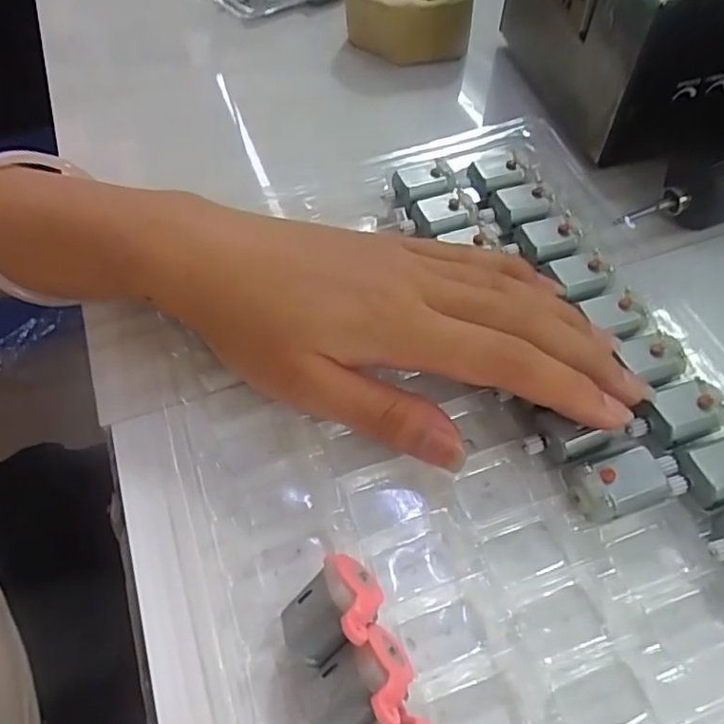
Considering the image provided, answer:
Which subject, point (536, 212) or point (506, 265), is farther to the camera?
point (536, 212)

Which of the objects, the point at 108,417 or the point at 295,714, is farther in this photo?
the point at 108,417

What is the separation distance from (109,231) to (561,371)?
16.3 cm

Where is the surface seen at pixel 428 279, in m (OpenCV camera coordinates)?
(0.022, -0.028, 0.210)

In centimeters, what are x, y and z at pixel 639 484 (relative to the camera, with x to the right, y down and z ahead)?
(9.0, 4.0, 19.9)

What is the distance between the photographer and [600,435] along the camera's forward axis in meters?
0.207

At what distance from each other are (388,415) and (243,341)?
5.4 cm

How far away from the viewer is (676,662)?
7.13 inches

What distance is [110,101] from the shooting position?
1.346ft

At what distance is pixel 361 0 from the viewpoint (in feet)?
1.113

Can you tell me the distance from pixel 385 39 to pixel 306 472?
0.266 metres

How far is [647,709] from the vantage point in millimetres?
174

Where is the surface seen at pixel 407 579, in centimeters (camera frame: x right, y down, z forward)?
(1.4, 7.0, 19.6)

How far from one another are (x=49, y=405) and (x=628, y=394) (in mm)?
1234

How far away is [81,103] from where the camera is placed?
0.423m

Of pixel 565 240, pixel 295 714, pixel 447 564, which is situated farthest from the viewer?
pixel 565 240

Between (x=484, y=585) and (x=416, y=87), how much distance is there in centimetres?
27.5

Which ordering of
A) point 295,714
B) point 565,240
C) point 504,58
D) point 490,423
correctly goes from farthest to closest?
1. point 504,58
2. point 565,240
3. point 490,423
4. point 295,714

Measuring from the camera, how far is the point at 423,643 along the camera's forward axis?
0.185 meters

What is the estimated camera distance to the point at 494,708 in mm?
174

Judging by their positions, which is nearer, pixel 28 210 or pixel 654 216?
pixel 28 210

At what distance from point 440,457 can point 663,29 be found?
19.3 cm

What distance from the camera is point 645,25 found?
0.804ft
